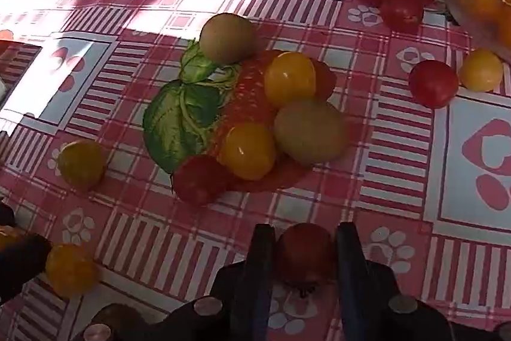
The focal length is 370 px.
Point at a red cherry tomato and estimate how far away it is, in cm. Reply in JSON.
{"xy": [306, 254], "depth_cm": 11.2}
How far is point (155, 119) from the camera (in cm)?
16.1
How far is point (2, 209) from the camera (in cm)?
12.9
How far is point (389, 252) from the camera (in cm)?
12.4
